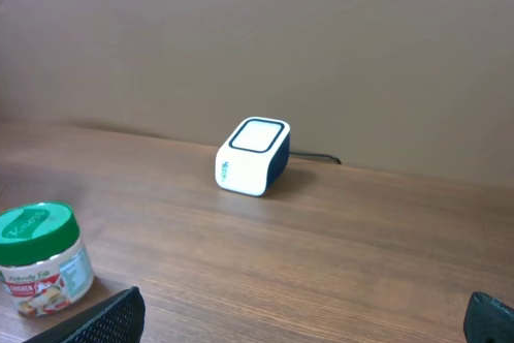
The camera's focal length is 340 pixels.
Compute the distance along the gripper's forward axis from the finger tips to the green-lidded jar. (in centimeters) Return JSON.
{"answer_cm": 15.5}

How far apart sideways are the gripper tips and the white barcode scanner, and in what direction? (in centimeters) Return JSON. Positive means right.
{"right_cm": -8.0}

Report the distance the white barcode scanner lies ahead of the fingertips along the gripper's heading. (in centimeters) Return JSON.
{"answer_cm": 40.5}

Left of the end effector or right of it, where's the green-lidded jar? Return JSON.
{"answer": "left"}

